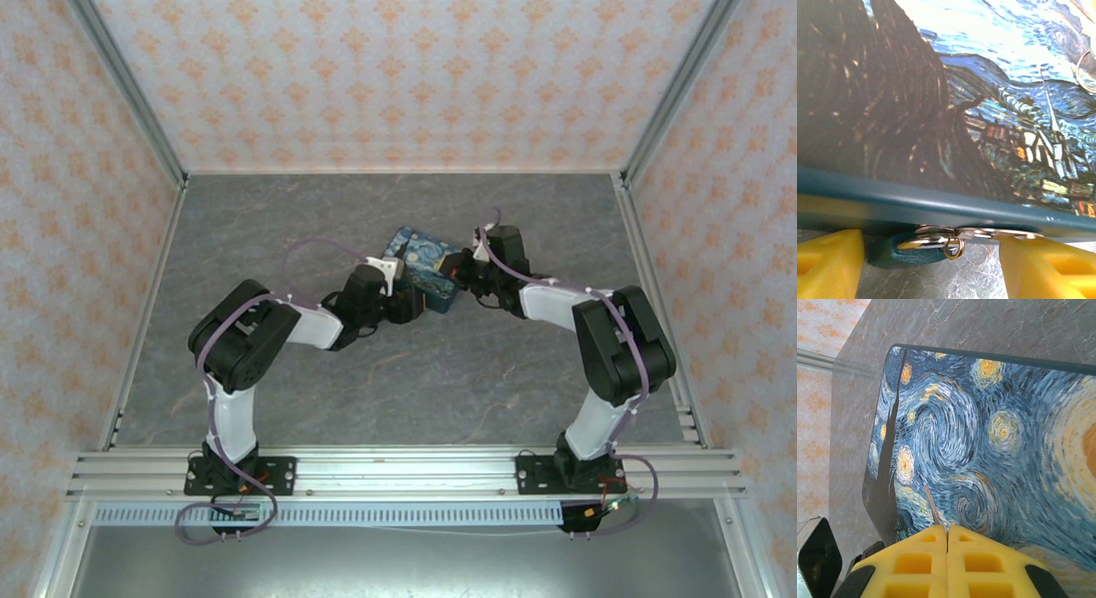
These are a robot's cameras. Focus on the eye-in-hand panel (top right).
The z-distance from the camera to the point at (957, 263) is 11.8 cm.
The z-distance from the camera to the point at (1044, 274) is 6.3 cm.
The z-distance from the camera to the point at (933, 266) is 11.0 cm.
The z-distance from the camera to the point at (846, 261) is 7.3 cm.
